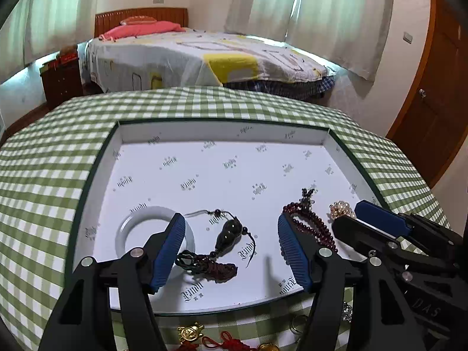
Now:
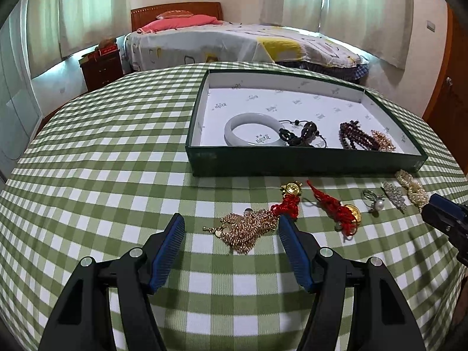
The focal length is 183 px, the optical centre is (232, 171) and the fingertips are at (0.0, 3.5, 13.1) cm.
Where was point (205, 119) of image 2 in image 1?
[103, 209]
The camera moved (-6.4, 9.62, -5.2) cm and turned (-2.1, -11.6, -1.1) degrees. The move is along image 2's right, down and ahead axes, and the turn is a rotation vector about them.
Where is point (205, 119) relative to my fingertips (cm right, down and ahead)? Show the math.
In image 1: (103, 209)
Lens distortion: too large to triangulate
Estimated depth ≈ 22.3 cm
Right of the camera ≈ -3.4 cm
Down from the camera ≈ -6.6 cm
From the fingertips = (right, down, depth) - fingertips = (-3.4, -6.6, 22.3) - (0.0, 3.5, 13.1) = (-3.4, -10.1, 9.2) cm
Would the fingertips close on that exact spot? no
